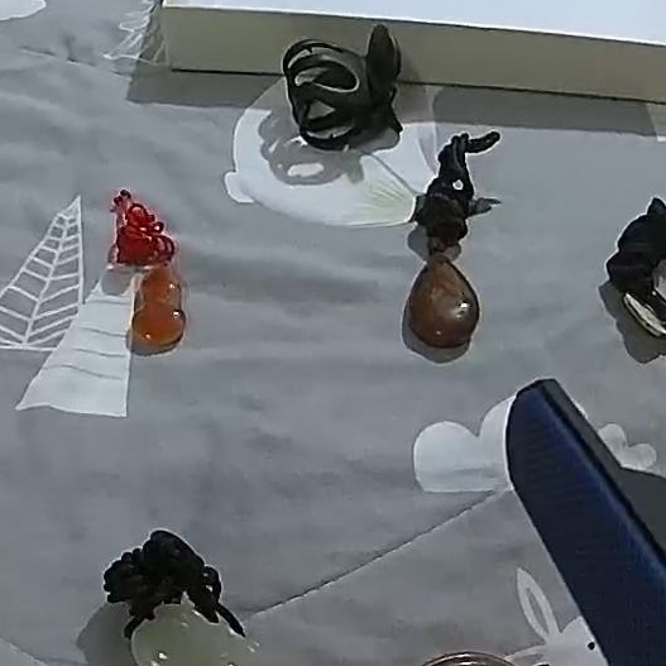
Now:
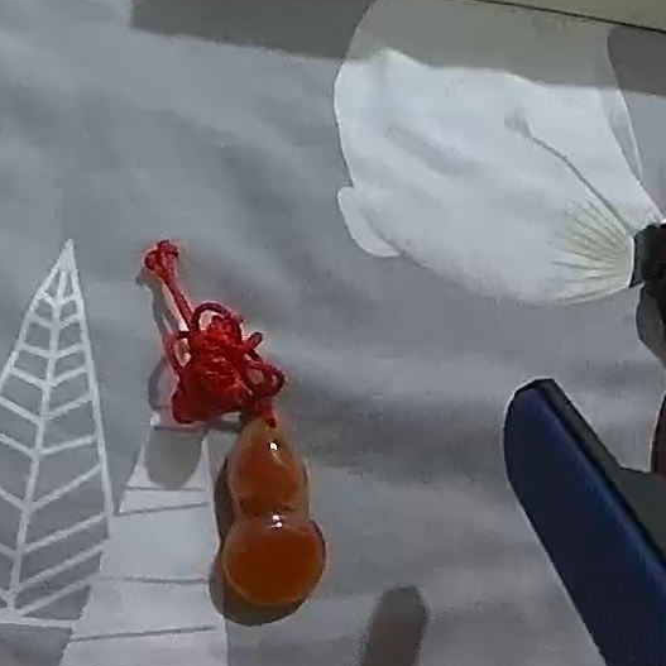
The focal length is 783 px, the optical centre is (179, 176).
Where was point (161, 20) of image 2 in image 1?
[142, 97]
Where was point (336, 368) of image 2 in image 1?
[207, 248]
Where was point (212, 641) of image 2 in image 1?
[123, 362]
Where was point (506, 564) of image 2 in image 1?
[295, 342]
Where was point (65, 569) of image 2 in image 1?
[53, 326]
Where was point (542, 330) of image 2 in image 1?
[338, 238]
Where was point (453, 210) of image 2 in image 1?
[293, 182]
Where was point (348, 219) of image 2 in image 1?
[227, 185]
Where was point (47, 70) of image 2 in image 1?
[75, 121]
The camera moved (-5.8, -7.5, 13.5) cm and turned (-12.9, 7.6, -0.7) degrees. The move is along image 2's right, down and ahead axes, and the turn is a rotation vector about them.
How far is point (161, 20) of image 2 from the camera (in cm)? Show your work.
In image 1: (142, 97)
Lens distortion: small
Without the rotation = (142, 97) rotated by (12.9, -7.6, 0.7) degrees = (34, -93)
Shift in x = 34 - 161 = -127 px
Pixels from centre = 34 - 179 = -145 px
Depth = (focal length * move right - pixels from centre * move ahead) / shift = (783 * (-5.8) - (-145) * 13.5) / (-127) = (-4541.4 - (-1957.5)) / (-127) = -2583.9 / (-127) = 20.3 cm
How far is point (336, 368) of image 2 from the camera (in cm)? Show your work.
In image 1: (207, 248)
Lens distortion: small
Without the rotation = (207, 248) rotated by (12.9, -7.6, 0.7) degrees = (103, 70)
Shift in y = 70 - 368 = -298 px
Pixels from centre = 70 - 176 = -106 px
Depth = (focal length * move down - pixels from centre * move ahead) / shift = (783 * (-7.5) - (-106) * 13.5) / (-298) = (-5872.5 - (-1431)) / (-298) = -4441.5 / (-298) = 14.9 cm
